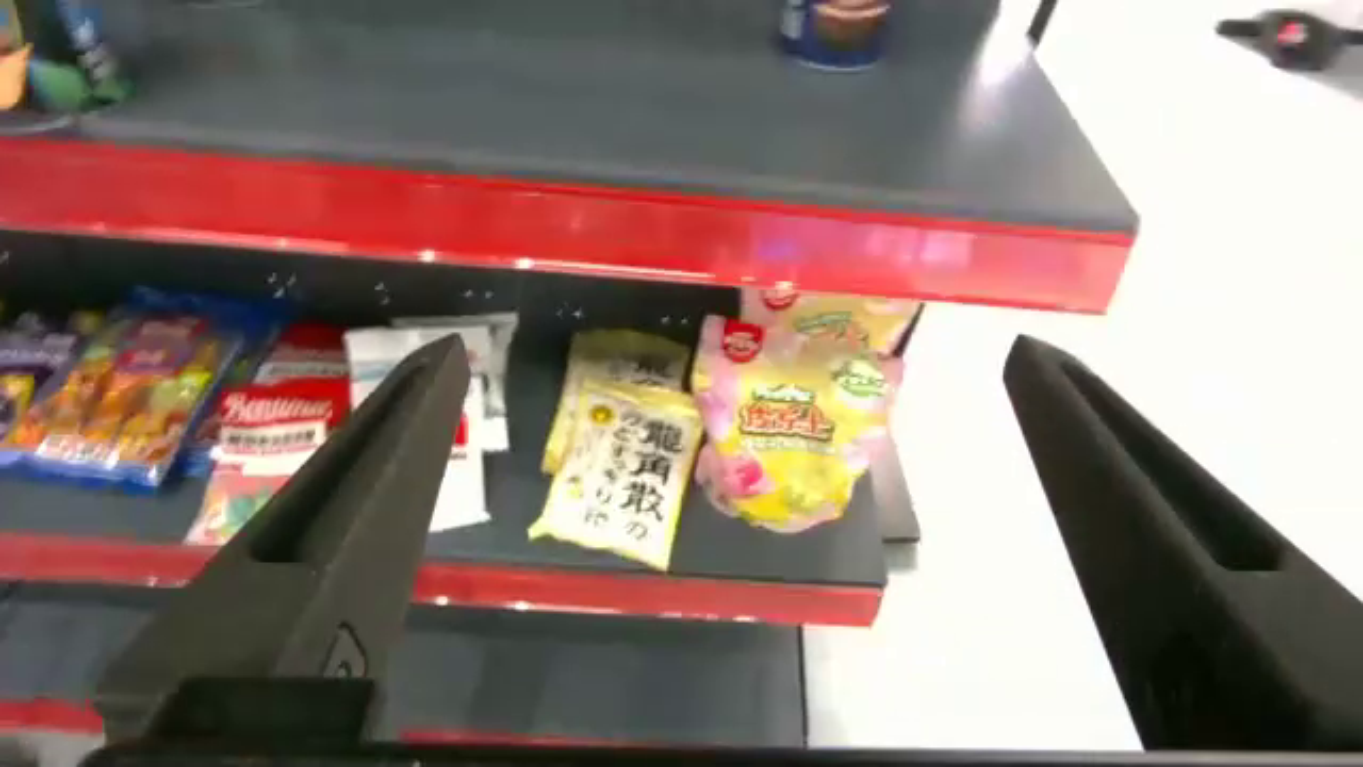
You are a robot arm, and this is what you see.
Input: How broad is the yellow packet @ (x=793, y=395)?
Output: around 15.3 cm
